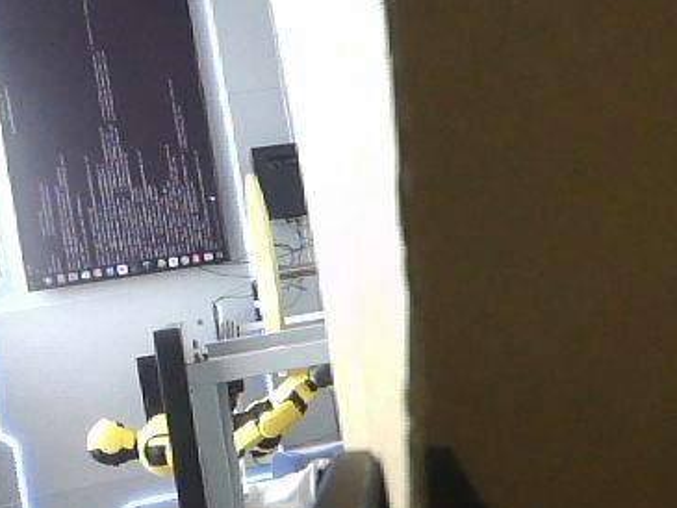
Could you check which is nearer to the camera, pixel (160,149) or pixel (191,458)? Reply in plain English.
Pixel (191,458) is the nearer one.
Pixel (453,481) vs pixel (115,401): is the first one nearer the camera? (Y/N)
Y.
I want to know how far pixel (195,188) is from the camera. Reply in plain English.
About 5.73 m from the camera.
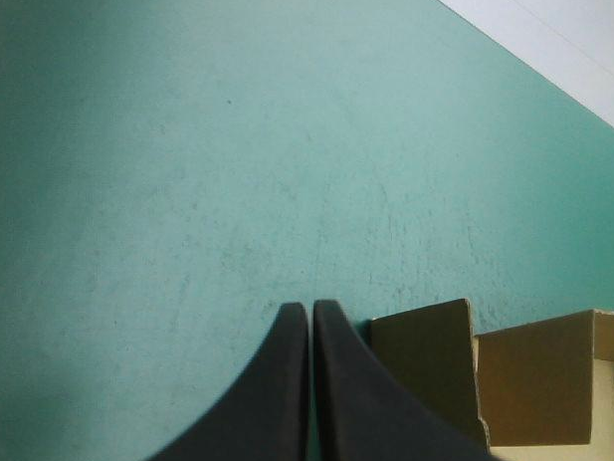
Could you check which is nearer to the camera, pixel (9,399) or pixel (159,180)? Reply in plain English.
Pixel (9,399) is the nearer one.
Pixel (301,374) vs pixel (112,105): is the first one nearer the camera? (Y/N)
Y.
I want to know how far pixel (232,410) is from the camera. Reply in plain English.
About 0.07 m from the camera.
